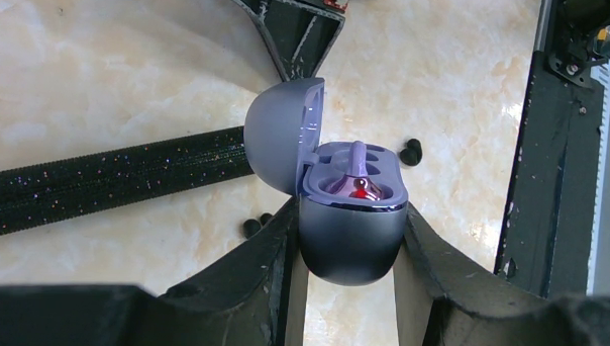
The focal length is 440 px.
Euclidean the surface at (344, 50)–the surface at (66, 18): 0.232m
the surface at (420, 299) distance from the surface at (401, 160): 0.349m
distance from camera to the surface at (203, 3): 0.382m
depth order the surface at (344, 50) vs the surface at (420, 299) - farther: the surface at (344, 50)
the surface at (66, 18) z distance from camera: 0.345m
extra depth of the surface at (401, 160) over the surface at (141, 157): 0.100m
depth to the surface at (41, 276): 0.309m
